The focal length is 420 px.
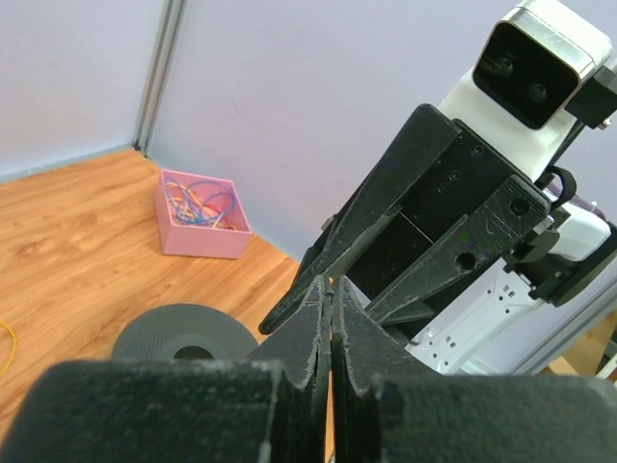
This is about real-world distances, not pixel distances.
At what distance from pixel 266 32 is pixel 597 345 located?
109.81 inches

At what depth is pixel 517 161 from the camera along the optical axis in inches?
7.39

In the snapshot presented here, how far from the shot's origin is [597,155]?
2.143 feet

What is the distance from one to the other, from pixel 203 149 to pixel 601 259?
2.684 ft

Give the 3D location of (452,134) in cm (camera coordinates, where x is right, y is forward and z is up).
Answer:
(6.4, 18.0, 4.3)

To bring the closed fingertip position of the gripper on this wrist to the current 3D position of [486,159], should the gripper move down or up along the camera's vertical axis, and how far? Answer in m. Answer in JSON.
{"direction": "up", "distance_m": 0.052}

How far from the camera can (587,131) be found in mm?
647

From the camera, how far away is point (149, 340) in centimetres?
55.1

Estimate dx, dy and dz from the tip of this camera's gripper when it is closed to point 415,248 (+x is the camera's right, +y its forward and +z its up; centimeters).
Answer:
(4.5, 5.8, 1.0)

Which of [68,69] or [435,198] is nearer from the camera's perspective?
[435,198]

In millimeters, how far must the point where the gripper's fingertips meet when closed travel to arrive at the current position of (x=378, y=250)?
74

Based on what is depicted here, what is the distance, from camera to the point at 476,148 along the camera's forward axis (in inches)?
7.31

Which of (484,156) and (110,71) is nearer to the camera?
(484,156)

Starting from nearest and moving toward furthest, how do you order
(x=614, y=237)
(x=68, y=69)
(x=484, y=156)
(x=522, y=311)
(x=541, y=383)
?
(x=541, y=383) < (x=484, y=156) < (x=614, y=237) < (x=522, y=311) < (x=68, y=69)

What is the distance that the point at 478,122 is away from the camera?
0.195 m

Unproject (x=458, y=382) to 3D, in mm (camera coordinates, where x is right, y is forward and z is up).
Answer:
(12, 32, -12)

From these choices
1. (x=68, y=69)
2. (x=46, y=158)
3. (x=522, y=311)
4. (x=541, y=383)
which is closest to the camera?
(x=541, y=383)

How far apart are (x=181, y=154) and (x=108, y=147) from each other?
15.7cm

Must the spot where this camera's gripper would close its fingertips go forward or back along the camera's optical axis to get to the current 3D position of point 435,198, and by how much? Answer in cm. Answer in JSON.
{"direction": "forward", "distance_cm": 5.0}

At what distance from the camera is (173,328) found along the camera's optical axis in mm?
580

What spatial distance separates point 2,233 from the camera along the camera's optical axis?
665 mm

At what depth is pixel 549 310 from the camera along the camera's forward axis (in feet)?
2.572

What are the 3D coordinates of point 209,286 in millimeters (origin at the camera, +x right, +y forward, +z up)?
(-175, 758, -99)

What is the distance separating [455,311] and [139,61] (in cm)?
80.1

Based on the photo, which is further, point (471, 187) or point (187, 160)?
point (187, 160)

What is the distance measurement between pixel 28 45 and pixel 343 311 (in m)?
0.791

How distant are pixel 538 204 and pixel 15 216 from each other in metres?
0.777
